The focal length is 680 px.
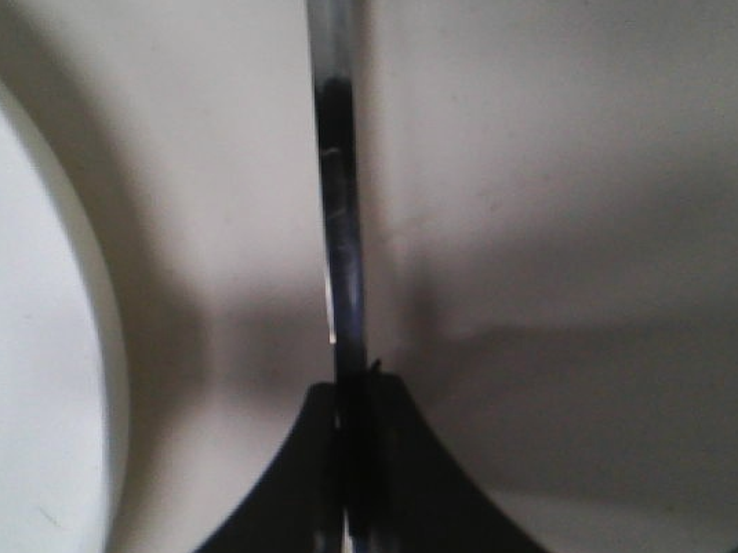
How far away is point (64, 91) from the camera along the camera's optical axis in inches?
4.92

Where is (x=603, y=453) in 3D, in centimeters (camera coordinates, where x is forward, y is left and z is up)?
(12.1, -4.0, -3.0)

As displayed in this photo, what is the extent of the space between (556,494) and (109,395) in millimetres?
81

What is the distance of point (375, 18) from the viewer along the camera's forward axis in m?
0.114

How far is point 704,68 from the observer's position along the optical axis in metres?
0.107

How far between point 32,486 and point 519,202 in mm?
115

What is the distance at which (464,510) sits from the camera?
76 millimetres

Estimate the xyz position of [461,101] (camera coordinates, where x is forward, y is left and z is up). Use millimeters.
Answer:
(115, -16, 30)

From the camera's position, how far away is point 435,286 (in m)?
0.121

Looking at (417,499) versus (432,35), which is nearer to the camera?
(417,499)

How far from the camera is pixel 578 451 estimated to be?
0.401 ft

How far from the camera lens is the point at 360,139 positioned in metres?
0.118

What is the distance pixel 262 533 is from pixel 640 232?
77mm

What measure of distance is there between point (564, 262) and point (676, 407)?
0.099 feet

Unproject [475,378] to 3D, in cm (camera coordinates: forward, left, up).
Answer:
(12.3, -1.9, -1.8)

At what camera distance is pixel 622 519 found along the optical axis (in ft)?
0.403

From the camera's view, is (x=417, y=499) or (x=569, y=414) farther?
(x=569, y=414)

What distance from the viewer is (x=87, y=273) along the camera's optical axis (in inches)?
4.78
